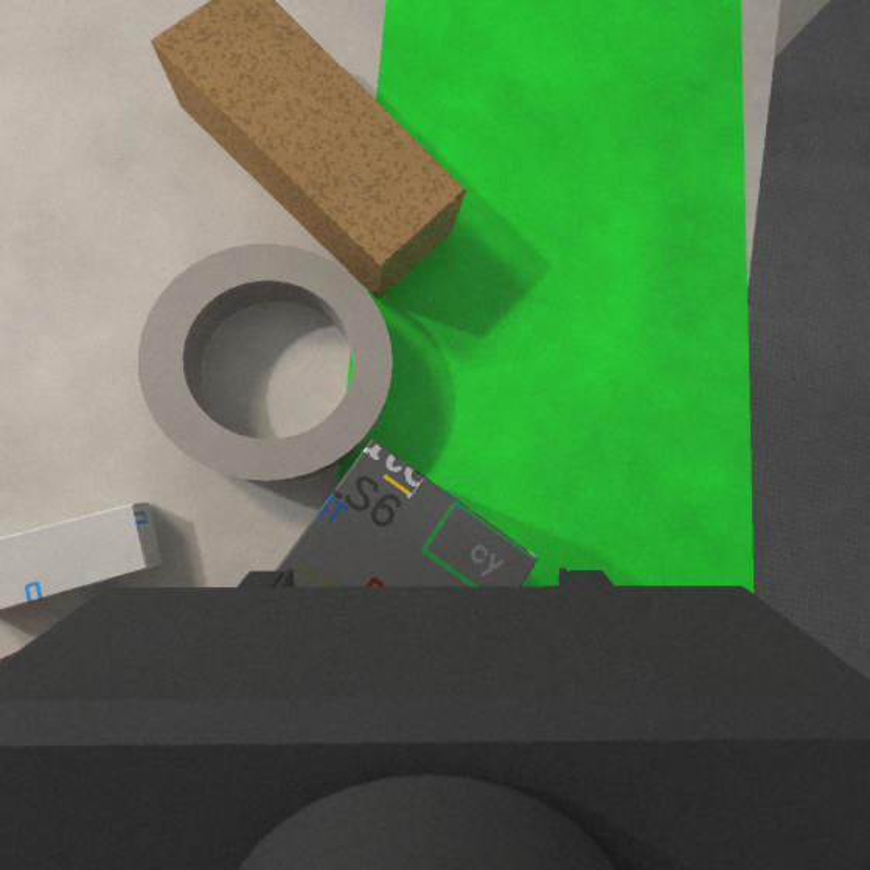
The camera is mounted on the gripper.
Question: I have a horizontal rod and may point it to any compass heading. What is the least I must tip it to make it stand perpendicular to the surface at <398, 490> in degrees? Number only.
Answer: 90

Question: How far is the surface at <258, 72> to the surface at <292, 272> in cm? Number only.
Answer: 9

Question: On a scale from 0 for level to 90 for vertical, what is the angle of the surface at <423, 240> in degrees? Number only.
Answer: 89

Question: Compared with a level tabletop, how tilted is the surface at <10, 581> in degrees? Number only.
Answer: 0

